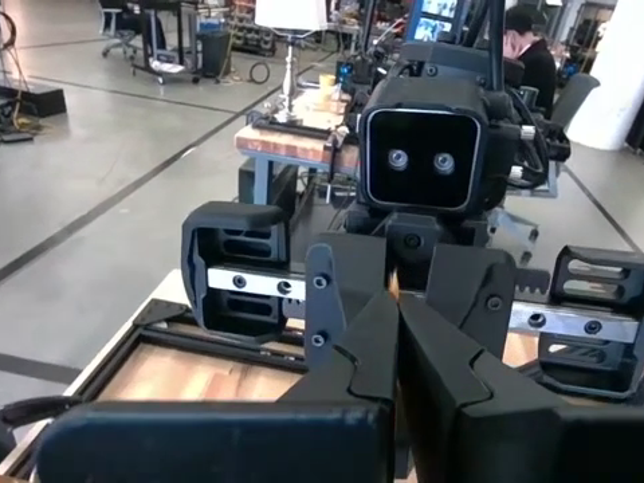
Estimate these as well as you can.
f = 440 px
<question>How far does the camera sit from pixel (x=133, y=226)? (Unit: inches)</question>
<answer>103 in</answer>
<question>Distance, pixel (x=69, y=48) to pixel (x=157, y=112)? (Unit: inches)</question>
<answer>77 in</answer>
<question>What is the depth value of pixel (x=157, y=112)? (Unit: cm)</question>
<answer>455 cm</answer>
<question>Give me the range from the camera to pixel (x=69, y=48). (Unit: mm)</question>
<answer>5478 mm</answer>
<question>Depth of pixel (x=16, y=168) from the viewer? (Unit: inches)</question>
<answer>123 in</answer>
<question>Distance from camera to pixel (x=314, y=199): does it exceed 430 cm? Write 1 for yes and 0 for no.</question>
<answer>0</answer>
